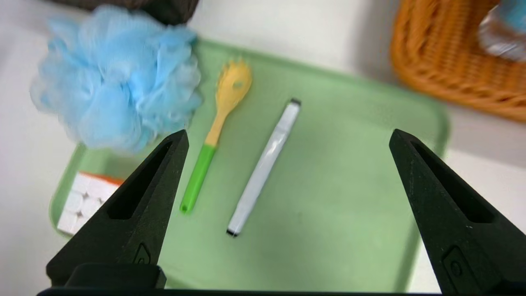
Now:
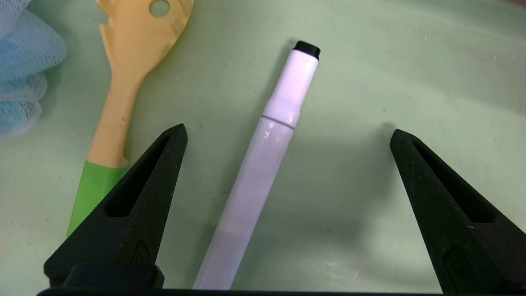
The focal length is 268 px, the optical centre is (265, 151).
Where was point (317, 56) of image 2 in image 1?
[300, 105]
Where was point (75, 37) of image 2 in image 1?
[205, 99]
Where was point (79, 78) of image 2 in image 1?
[204, 114]
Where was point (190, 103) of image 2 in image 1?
[246, 124]
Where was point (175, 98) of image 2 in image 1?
[240, 122]
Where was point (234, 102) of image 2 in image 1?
[263, 124]
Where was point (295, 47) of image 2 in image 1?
[289, 102]
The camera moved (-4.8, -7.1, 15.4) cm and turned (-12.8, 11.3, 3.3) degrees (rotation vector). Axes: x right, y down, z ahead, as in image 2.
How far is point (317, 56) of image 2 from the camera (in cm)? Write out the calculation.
Match in image 1: (300, 105)
Lens distortion: small
With the camera's turn undone = (300, 105) rotated by (12.8, -11.3, -3.3) degrees = (243, 40)
Disparity in x = 243 - 317 = -74 px
Pixels from centre = 243 - 265 = -22 px
Depth = (focal length * move right - pixels from centre * move ahead) / disparity = (268 * (-4.8) - (-22) * 15.4) / (-74) = (-1286.4 - (-338.8)) / (-74) = -947.6 / (-74) = 12.8 cm
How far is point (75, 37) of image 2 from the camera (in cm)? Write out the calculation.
Match in image 1: (205, 99)
Lens distortion: small
With the camera's turn undone = (205, 99) rotated by (12.8, -11.3, -3.3) degrees = (134, 32)
Disparity in x = 134 - 75 = 59 px
Pixels from centre = 134 - 265 = -131 px
Depth = (focal length * move right - pixels from centre * move ahead) / disparity = (268 * (-4.8) - (-131) * 15.4) / 59 = (-1286.4 - (-2017.4)) / 59 = 731 / 59 = 12.4 cm
